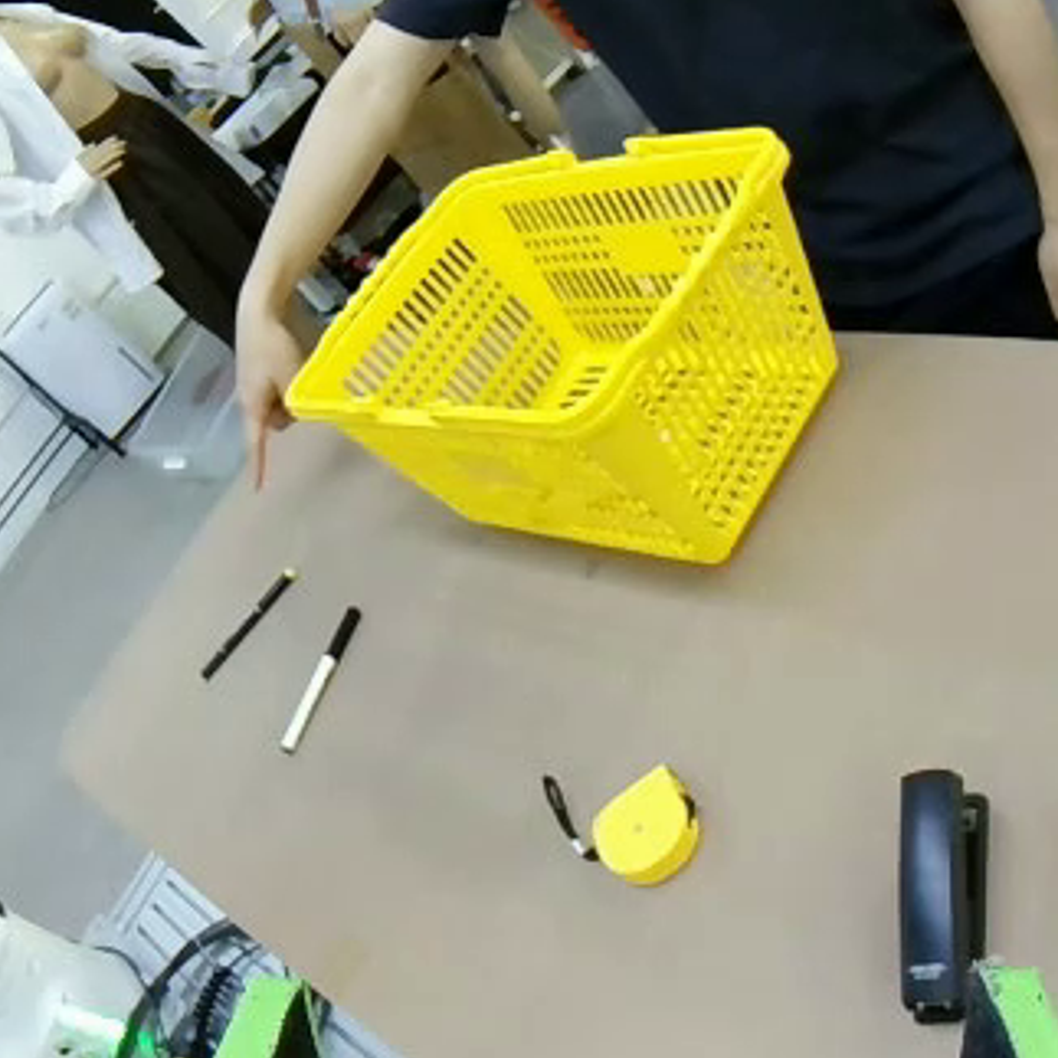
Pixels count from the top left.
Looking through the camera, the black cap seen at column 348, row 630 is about 97.7 cm away.
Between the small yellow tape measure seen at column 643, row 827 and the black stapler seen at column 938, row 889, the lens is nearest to the black stapler.
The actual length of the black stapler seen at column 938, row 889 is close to 11.8 cm.
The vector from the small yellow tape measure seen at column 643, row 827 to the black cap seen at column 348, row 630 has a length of 40.6 cm.
